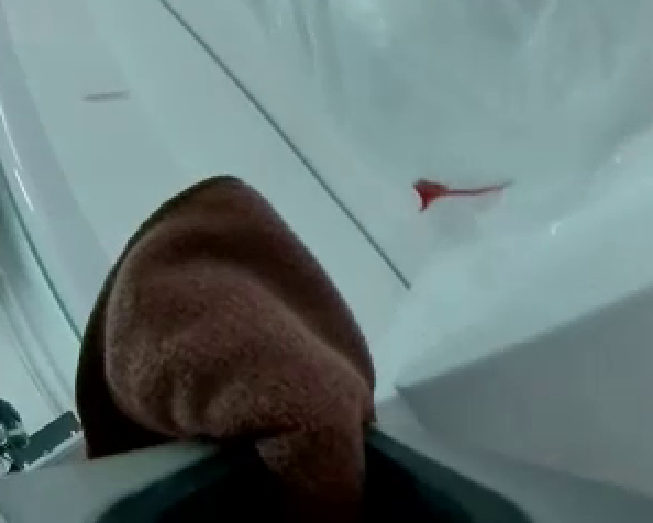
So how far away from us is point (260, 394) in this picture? Maybe 7.5 centimeters.
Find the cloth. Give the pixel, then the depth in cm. (234, 332), 8.1 centimeters
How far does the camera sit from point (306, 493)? Looks like 7.5 centimeters.
